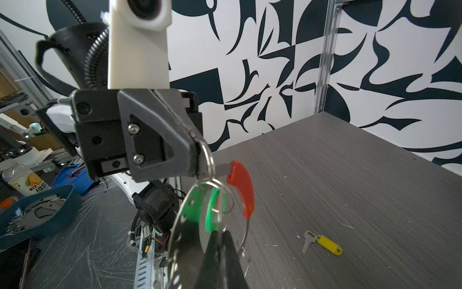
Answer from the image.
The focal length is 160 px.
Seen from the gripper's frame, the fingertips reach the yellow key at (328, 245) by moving 23.7 cm right, 25.0 cm down and 15.8 cm forward.
